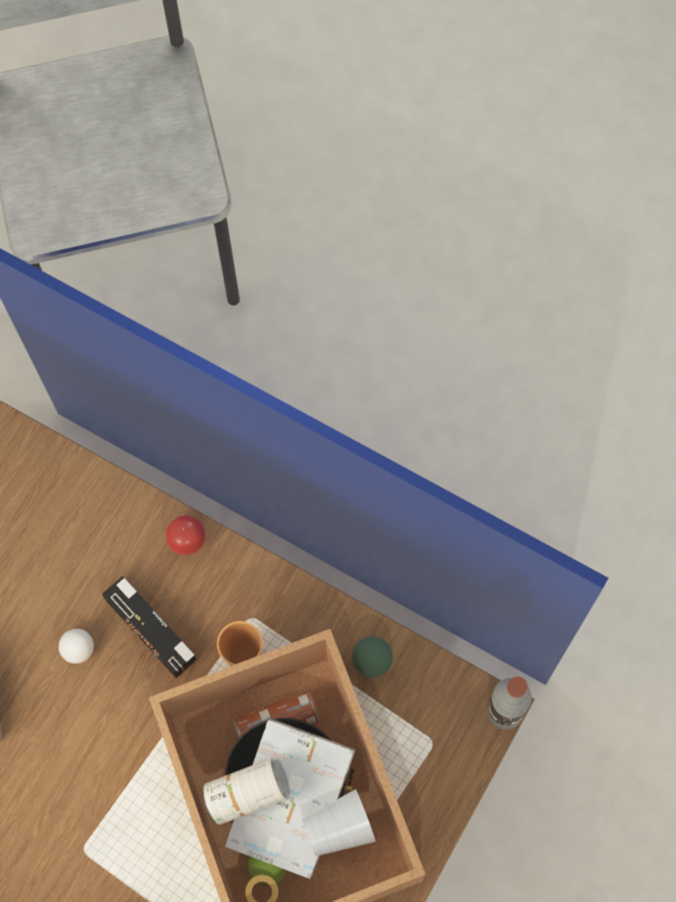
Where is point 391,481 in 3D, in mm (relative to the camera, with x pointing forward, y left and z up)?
(2817, -87, -50)

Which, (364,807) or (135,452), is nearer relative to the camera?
(364,807)

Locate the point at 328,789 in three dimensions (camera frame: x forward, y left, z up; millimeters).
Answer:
(2663, 14, -522)

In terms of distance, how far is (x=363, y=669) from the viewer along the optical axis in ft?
9.185

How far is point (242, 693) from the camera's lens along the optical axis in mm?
2836

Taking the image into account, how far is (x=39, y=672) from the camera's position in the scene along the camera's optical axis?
2.855 m

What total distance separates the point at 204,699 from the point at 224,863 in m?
0.261

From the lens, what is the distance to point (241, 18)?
401.6 centimetres

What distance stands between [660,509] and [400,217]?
87.0 cm

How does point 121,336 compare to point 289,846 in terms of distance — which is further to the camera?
point 121,336

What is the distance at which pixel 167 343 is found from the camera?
2849mm

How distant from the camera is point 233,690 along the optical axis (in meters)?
2.796

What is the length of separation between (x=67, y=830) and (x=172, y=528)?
0.516 meters

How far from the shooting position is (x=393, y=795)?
2618 millimetres

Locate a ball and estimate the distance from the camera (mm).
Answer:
(372, 656), 2791 mm

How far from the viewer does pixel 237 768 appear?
276.1 cm

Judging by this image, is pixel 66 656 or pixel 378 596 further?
pixel 378 596

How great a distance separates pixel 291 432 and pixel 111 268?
3.635ft
